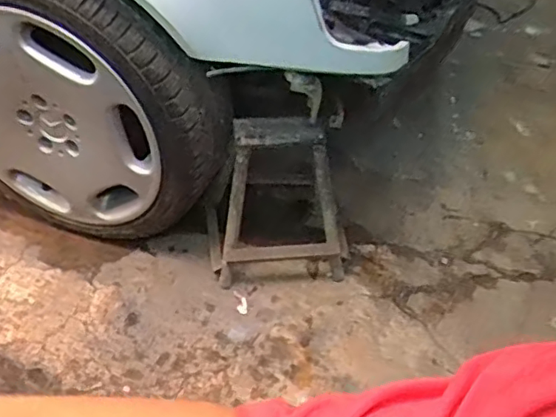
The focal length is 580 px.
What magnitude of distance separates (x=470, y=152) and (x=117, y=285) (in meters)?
1.032

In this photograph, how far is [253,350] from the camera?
113.3 cm

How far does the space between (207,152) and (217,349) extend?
1.249 ft

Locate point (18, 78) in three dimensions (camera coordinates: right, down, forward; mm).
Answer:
(-481, -240, 1076)

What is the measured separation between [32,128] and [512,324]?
106.8 centimetres

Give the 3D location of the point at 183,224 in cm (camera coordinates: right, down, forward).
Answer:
(-21.8, 3.7, 134.6)

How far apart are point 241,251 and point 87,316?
33.4 centimetres

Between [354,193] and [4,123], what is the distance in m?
0.784

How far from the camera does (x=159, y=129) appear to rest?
1040 mm

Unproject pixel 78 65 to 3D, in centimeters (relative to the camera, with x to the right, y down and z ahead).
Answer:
(-34.4, -24.6, 99.9)

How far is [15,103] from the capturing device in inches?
44.22

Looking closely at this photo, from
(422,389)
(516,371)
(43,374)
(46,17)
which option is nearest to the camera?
(516,371)

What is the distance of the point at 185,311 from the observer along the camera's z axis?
118.2cm

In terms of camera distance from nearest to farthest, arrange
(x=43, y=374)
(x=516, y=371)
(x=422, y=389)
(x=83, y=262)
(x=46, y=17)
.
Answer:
(x=516, y=371)
(x=422, y=389)
(x=46, y=17)
(x=43, y=374)
(x=83, y=262)

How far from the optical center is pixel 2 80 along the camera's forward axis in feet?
3.585

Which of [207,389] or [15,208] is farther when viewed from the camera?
[15,208]

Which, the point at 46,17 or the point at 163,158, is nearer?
the point at 46,17

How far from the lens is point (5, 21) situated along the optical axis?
983 mm

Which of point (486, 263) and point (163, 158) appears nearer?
point (163, 158)

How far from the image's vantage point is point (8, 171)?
1258mm

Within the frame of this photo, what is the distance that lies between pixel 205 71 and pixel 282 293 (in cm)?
49.1

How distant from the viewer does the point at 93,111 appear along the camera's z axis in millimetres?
1067

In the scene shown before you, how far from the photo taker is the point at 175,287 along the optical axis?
1.219 meters
